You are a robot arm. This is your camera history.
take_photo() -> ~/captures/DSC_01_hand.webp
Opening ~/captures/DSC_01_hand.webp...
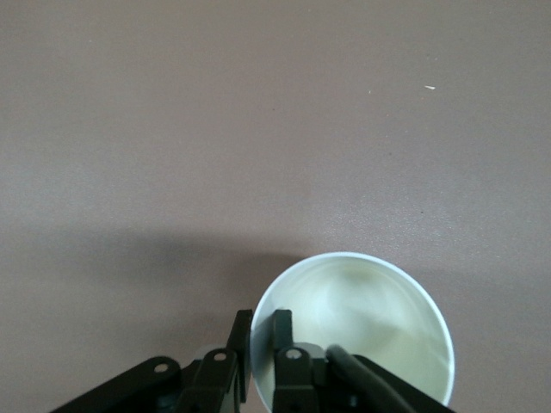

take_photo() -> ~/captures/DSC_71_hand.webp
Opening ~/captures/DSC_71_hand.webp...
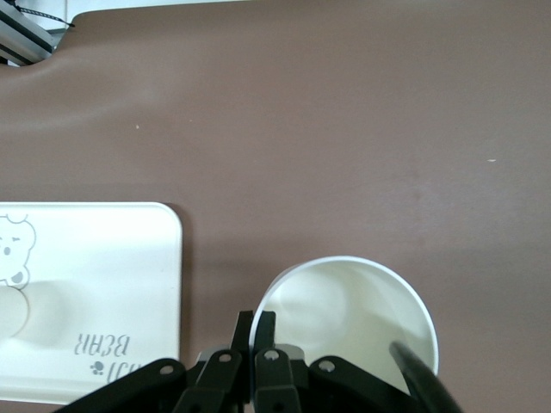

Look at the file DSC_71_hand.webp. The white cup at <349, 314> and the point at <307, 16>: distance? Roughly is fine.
About 325mm.
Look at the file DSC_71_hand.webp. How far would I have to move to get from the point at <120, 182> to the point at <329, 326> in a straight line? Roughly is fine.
Around 297mm.
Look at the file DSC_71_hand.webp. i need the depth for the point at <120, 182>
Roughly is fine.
382mm.
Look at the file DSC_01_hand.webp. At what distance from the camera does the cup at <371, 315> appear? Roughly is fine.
Approximately 187mm.
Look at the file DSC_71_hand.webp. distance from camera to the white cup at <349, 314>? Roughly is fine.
193mm or so.
